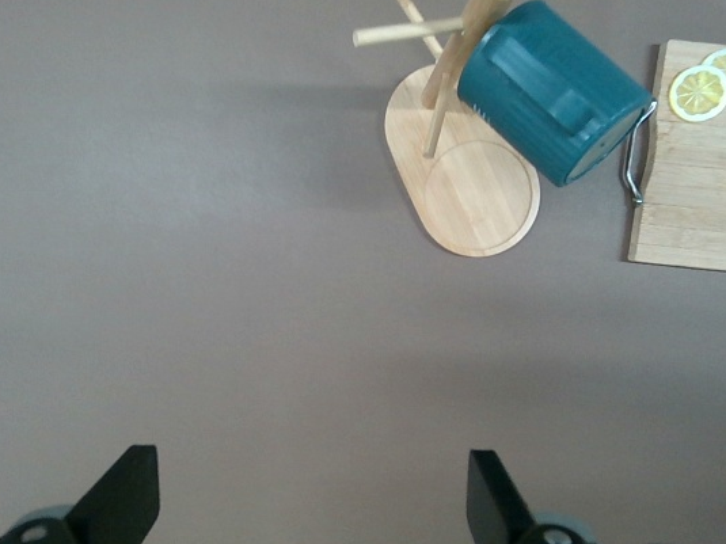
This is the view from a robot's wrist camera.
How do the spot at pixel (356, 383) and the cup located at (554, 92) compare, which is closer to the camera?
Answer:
Going with the cup located at (554, 92).
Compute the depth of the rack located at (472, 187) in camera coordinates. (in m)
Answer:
I'd say 0.588m.
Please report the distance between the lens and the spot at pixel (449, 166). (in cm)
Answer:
58.6cm, roughly.
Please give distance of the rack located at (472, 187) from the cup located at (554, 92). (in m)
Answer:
Roughly 0.276m.
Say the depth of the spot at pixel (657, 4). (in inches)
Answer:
I'd estimate 23.0in.
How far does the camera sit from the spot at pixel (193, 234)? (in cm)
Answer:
59.9cm, roughly.
